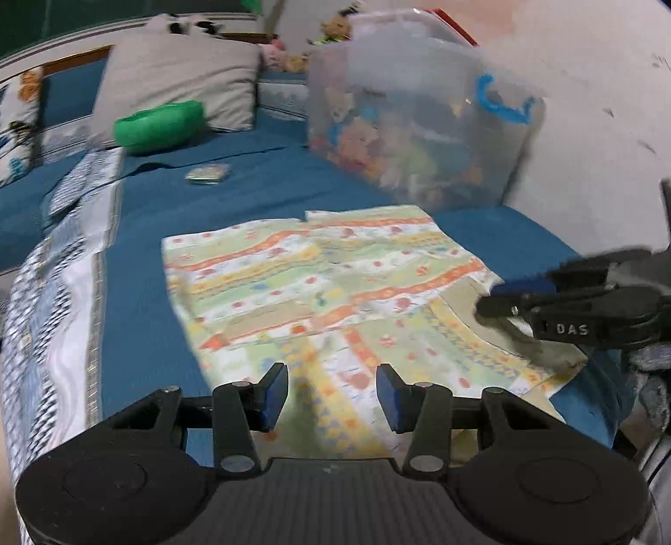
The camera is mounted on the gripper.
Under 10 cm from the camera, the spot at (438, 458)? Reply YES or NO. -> YES
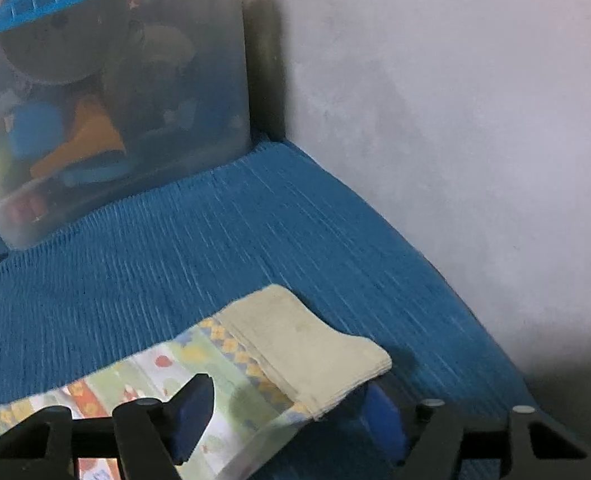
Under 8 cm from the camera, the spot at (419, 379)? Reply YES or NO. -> NO
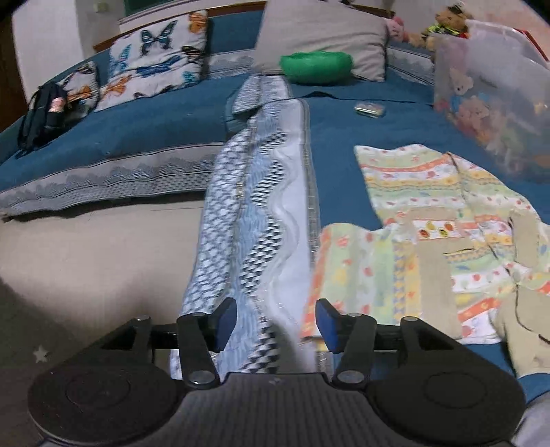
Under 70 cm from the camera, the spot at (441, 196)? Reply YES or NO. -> YES
